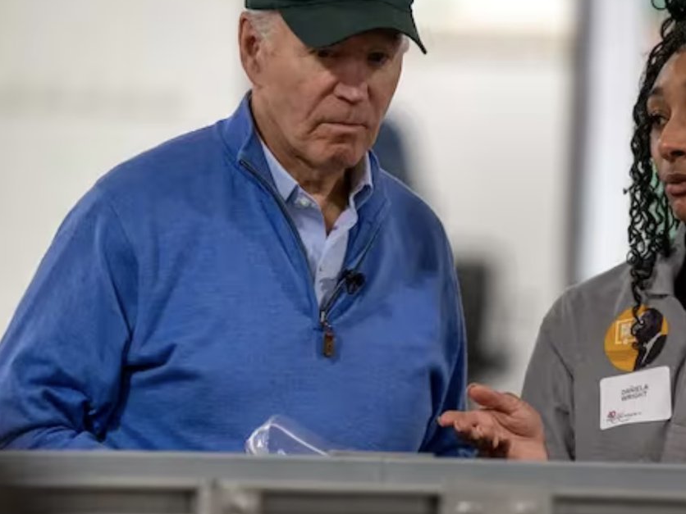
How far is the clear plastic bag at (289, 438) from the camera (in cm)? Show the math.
Edges: (244, 448), (335, 450)
Actual span ≈ 9.2 cm
Span in pixels = √((335 - 244)² + (450 - 448)²) = 91 px
Focal length ≈ 3790 px
Depth = focal length × actual span / span in pixels = 3790 × 9.2 / 91 = 383.2 cm
